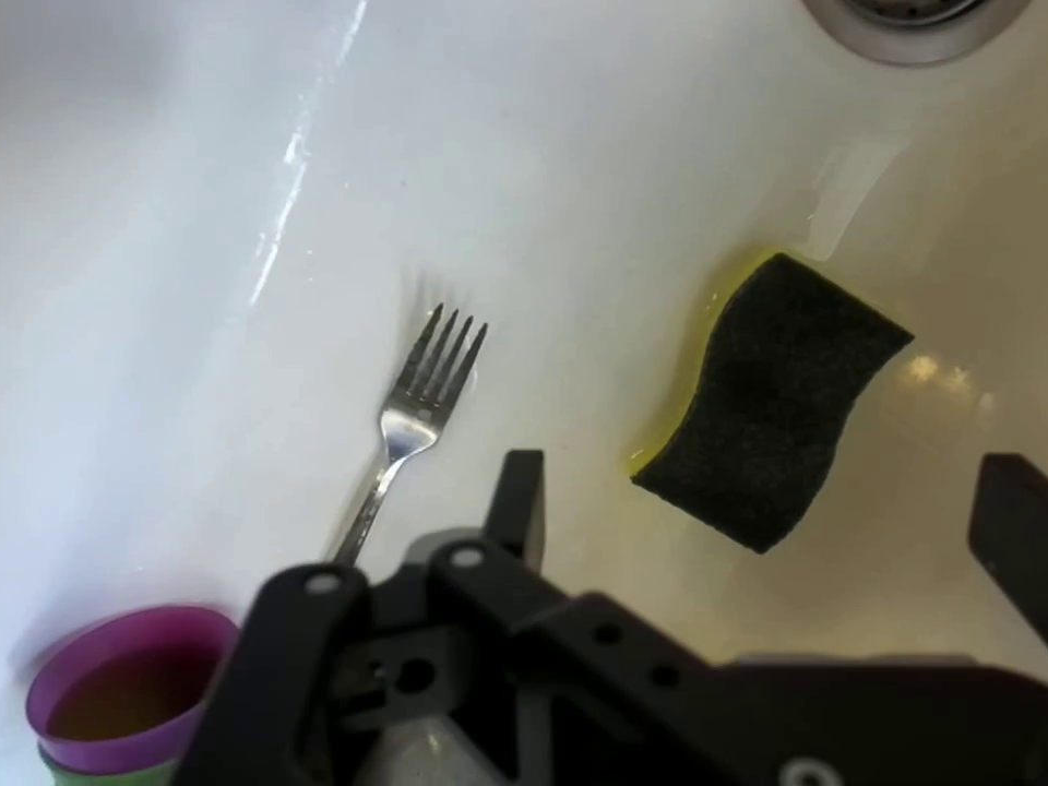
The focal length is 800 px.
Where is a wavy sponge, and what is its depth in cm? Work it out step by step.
Pixel: (775, 404)
Opposite edges: (690, 514), (834, 282)
Size in pixels = sqrt((834 - 690)^2 + (514 - 282)^2) = 273 px
True size ≈ 11.5 cm
Depth = focal length * true size / size in pixels = 800 * 11.5 / 273 = 33.7 cm
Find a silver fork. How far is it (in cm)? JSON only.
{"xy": [409, 425], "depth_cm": 34.3}
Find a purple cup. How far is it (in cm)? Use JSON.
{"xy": [137, 699], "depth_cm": 34.0}
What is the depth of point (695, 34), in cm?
31.1
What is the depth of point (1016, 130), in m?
0.33
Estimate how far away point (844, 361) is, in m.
0.33
